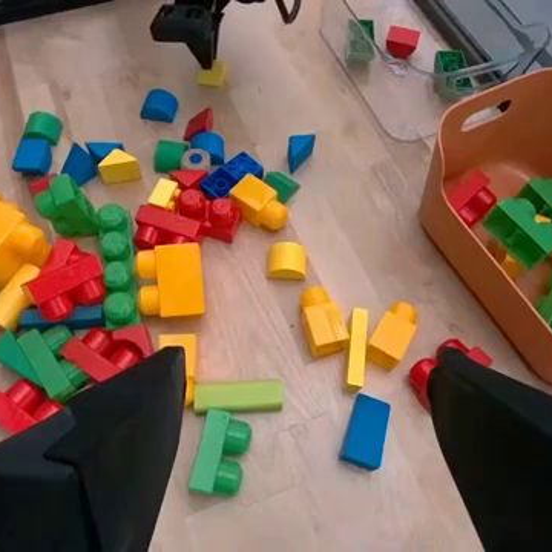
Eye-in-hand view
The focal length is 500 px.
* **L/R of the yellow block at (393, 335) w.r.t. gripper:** right
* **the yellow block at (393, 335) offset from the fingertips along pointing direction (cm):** 29.5
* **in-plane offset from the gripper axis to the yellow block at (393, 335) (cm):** right 10.1 / down 14.4
